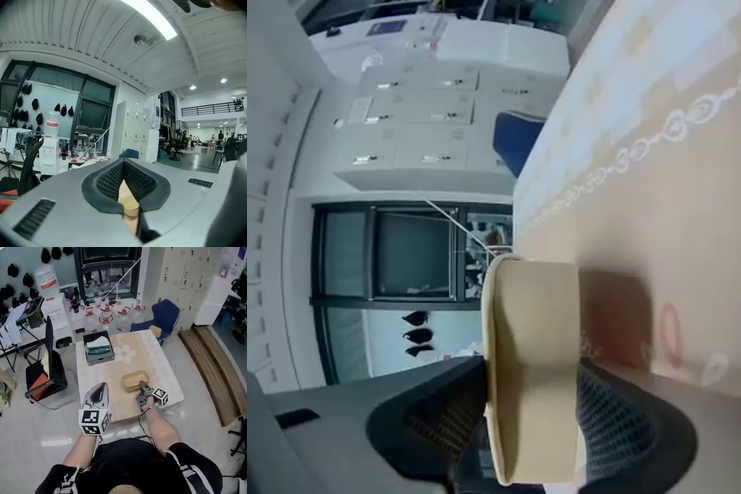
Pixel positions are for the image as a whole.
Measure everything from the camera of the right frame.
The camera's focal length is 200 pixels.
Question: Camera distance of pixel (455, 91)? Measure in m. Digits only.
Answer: 1.42

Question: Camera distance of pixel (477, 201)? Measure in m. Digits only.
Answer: 2.22

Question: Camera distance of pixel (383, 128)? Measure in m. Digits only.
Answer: 1.37

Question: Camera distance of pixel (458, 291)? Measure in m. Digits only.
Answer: 2.15

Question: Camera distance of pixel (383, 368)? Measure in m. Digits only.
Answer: 2.15

